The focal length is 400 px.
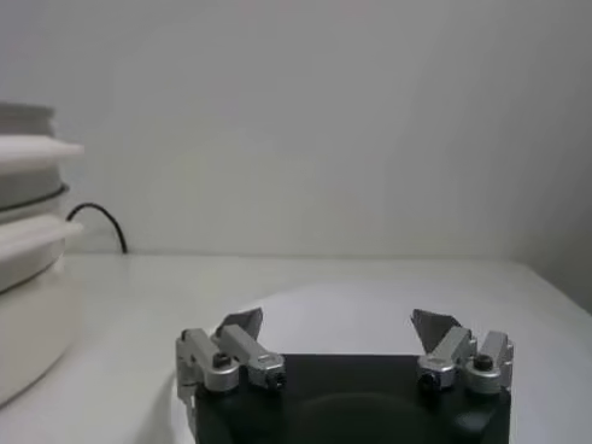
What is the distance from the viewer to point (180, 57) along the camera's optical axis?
0.578 m

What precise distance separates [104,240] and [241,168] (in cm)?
26.5

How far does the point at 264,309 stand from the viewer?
1.279ft

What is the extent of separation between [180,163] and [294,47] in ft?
0.792

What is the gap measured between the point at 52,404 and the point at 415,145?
0.505 meters

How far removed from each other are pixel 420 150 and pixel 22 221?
1.553 feet

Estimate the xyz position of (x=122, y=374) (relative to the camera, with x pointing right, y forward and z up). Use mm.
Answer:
(-149, 348, -132)

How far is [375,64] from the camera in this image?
54.2cm

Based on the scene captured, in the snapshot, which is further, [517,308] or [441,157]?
[441,157]

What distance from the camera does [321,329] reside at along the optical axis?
40.5cm

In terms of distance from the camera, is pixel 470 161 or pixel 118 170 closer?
pixel 470 161

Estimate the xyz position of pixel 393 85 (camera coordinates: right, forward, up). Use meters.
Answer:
(0.137, 0.545, 0.192)

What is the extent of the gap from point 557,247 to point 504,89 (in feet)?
0.824

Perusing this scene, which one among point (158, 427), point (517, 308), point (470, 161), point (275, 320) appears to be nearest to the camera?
point (158, 427)

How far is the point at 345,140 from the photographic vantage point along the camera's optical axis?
0.573 m

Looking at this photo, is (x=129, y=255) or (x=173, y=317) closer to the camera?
(x=173, y=317)

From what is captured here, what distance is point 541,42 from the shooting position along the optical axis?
0.503 meters

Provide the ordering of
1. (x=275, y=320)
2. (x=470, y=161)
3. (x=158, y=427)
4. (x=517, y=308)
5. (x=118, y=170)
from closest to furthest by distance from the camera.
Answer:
(x=158, y=427) → (x=275, y=320) → (x=517, y=308) → (x=470, y=161) → (x=118, y=170)

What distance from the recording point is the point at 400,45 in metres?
0.532

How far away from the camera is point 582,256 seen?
0.570 m

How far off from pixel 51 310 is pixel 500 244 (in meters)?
0.573

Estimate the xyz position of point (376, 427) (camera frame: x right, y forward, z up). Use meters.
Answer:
(0.024, 0.115, -0.061)

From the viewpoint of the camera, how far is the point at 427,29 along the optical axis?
522 millimetres
